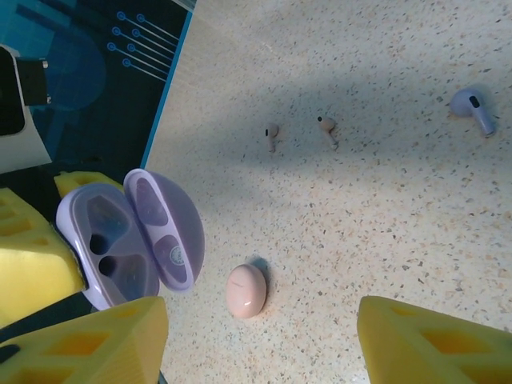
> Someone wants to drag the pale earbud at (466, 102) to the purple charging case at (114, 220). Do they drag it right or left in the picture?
left
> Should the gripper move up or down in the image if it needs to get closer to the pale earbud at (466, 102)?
up
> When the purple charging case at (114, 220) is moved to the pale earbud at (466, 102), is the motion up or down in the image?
up
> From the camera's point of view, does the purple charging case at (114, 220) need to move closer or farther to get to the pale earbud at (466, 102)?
farther
